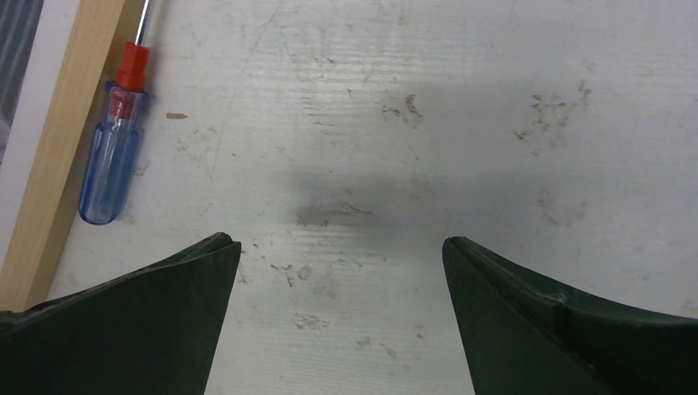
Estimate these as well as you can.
How distant is pixel 192,121 from pixel 451,98? Answer in m.
Answer: roughly 0.137 m
Pixel 201,18 and pixel 84,377: which one is nearer to the camera?
Answer: pixel 84,377
In this picture, how far from the camera is pixel 616,158? Answer in m.
Answer: roughly 0.169 m
